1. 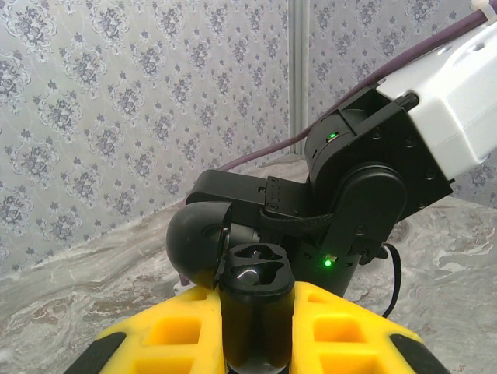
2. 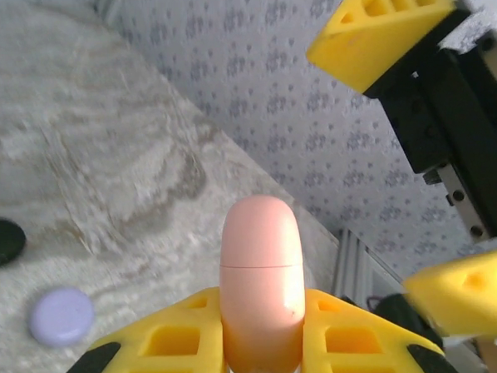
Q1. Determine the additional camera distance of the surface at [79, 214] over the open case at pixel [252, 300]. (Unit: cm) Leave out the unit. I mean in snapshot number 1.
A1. 49.3

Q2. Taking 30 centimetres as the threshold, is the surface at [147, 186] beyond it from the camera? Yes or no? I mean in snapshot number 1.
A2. Yes.

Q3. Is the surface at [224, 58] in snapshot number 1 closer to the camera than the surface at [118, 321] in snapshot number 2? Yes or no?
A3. No.

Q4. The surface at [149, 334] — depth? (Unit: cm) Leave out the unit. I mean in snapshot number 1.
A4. 6.2

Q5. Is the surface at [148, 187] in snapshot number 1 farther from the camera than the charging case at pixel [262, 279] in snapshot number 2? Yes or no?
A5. Yes.

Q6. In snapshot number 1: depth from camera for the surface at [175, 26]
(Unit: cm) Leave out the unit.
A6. 59.6

